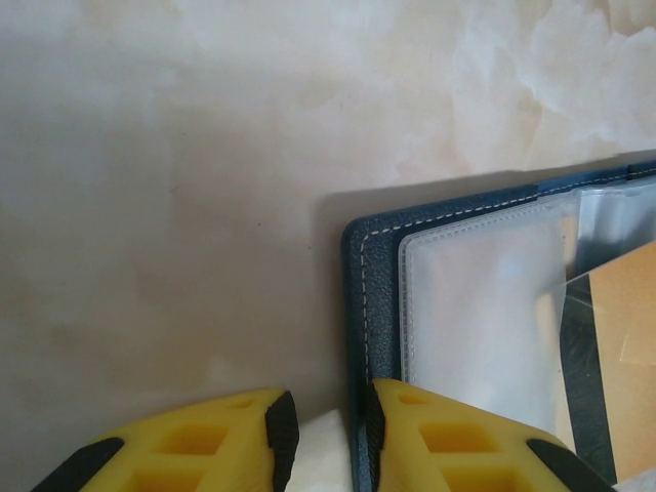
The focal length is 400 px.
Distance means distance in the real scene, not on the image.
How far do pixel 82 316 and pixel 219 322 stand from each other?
0.079ft

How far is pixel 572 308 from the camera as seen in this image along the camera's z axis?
0.120m

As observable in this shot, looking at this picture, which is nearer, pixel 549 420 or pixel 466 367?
pixel 466 367

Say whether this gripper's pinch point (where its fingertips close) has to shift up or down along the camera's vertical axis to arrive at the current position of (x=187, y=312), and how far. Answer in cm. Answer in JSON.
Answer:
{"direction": "up", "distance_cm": 2.2}

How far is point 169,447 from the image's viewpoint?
67 mm

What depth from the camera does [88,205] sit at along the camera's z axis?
0.066 meters

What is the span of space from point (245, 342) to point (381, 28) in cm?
7.0

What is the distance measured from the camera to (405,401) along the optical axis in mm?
79

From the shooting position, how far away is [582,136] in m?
0.116

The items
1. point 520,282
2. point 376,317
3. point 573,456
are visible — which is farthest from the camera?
point 520,282

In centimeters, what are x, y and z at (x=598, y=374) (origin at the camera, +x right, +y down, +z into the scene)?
(8.7, 3.9, 12.5)

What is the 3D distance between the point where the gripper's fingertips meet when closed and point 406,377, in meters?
0.020

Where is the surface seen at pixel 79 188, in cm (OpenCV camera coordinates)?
(-3.9, -1.0, 6.5)

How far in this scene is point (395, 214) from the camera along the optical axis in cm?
8.7

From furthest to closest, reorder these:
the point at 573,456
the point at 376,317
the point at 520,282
the point at 520,282
the point at 376,317
the point at 573,456

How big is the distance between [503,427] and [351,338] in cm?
3.4

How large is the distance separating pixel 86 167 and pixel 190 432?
0.159 feet

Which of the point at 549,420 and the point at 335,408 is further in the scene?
the point at 549,420

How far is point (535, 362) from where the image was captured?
0.119m

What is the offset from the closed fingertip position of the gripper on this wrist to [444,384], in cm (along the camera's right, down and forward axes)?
(3.1, 0.1, 0.9)

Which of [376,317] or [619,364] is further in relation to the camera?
[619,364]

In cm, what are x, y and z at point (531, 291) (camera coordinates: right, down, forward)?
(5.9, 1.2, 11.3)

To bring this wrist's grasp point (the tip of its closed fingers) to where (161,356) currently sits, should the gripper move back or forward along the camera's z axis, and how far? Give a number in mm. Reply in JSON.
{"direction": "back", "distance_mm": 17}

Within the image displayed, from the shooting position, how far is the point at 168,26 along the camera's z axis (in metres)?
0.065

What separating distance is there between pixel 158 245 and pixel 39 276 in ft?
0.062

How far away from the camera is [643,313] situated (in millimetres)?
120
